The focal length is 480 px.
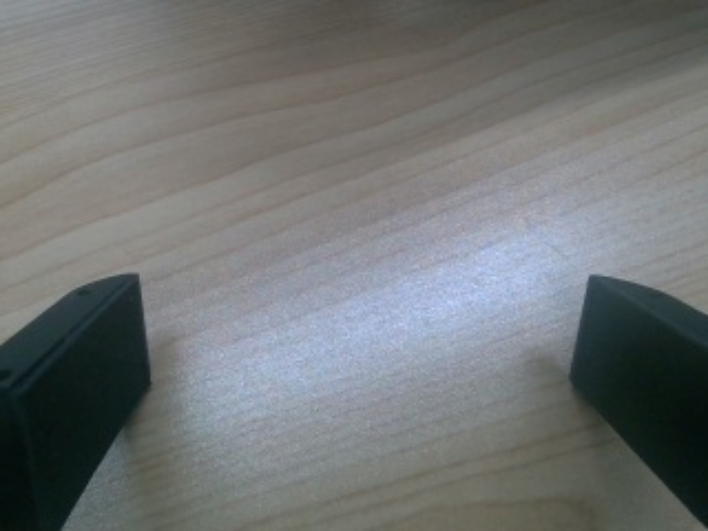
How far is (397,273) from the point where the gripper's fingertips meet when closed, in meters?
0.024

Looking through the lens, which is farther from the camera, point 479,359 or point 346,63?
point 346,63

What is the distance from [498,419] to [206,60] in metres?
0.155

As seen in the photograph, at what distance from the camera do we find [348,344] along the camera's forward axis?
12.4cm

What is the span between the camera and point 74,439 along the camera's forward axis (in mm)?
71

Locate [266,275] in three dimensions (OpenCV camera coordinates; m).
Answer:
(-0.025, 0.003, 0.133)

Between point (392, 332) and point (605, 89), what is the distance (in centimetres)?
12.1

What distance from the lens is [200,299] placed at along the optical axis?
128 millimetres

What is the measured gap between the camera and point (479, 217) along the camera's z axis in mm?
145

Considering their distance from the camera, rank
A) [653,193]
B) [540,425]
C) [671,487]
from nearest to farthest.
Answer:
[671,487] < [540,425] < [653,193]

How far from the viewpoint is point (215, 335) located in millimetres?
123

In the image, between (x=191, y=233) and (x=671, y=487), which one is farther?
(x=191, y=233)

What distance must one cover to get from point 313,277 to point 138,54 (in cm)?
11.6

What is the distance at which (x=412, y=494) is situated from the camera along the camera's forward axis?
0.108 m

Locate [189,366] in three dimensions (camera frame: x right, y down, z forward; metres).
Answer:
(-0.042, 0.026, 0.119)

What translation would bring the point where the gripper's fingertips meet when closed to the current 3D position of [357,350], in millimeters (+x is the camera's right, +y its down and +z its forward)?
(0, 14, 10)

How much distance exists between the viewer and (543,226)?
14.5 cm

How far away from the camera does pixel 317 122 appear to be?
0.161 m

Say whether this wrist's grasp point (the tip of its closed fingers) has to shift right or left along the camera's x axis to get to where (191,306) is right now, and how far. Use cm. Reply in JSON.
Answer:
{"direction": "left", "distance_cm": 4.5}

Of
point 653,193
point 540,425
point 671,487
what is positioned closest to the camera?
point 671,487

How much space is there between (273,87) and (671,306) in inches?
5.41

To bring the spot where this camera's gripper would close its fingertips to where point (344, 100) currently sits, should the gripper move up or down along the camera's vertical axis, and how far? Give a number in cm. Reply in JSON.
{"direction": "up", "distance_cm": 6.5}

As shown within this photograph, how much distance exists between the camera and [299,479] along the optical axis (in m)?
0.108

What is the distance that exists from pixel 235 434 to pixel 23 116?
5.30 inches

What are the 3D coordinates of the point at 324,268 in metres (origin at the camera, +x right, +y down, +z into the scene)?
(-0.009, 0.001, 0.135)

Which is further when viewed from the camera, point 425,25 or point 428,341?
point 425,25

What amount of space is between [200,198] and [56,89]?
0.251 feet
